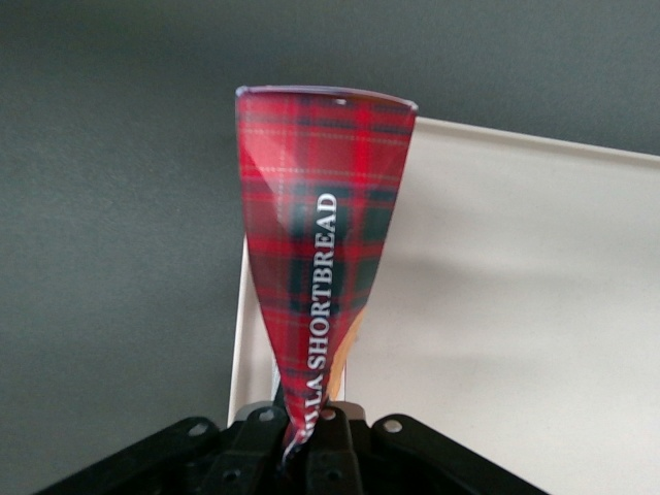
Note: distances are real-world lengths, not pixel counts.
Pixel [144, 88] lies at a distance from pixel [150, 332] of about 133 mm.
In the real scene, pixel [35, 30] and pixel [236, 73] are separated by 100 mm, point to point.
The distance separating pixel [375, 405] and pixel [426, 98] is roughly 187 mm.
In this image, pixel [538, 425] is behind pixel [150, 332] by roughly 39 mm.
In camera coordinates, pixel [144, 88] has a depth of 211 mm.
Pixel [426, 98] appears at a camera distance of 234 mm.
